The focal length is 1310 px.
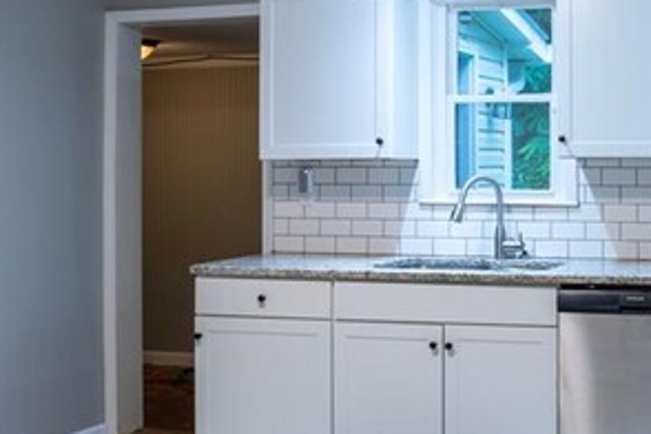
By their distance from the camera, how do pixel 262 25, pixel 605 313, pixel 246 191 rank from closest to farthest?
pixel 605 313
pixel 262 25
pixel 246 191

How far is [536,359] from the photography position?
4719mm

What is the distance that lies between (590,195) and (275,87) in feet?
4.50

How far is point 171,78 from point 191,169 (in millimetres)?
608

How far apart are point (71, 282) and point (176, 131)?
289 cm

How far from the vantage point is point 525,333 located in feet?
15.5

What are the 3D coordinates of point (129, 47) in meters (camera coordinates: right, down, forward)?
(-0.91, -0.78, 6.23)

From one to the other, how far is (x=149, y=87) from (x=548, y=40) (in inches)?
149

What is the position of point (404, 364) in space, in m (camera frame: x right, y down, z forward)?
(0.29, 0.55, 4.90)

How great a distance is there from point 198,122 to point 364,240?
312 cm

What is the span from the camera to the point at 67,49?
5.89 m

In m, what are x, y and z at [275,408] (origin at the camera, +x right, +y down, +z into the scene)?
(-0.19, 0.75, 5.10)

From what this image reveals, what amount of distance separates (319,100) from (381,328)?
1.05 meters

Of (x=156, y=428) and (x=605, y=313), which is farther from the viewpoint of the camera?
(x=156, y=428)

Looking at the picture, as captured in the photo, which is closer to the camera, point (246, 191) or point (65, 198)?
point (65, 198)

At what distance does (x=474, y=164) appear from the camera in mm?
5609

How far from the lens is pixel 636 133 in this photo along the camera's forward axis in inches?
196

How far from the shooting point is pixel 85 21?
237 inches

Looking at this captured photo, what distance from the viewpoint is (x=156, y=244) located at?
28.6ft

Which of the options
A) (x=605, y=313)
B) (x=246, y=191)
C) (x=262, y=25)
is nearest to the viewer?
(x=605, y=313)

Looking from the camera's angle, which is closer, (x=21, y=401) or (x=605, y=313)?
(x=605, y=313)

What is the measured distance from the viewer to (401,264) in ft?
17.3

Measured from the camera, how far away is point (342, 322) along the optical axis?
498 centimetres
